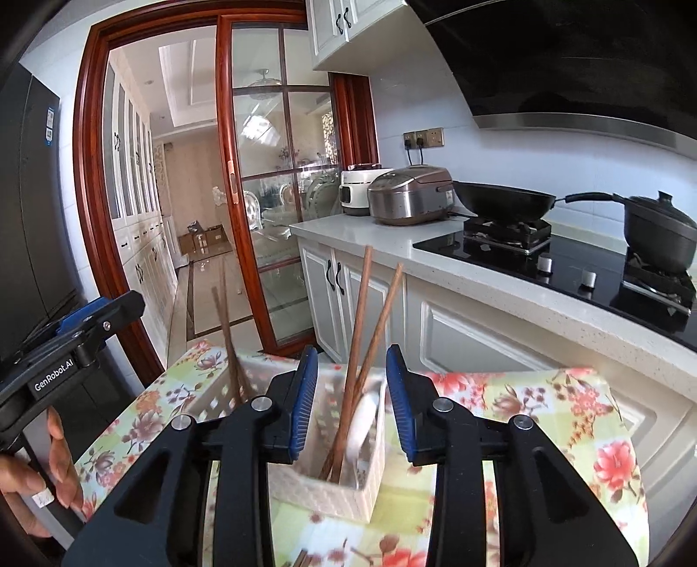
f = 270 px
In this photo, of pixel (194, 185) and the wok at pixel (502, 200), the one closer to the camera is the wok at pixel (502, 200).
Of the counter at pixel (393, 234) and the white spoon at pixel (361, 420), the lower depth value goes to the white spoon.
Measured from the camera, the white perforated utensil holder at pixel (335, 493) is 160 millimeters away.
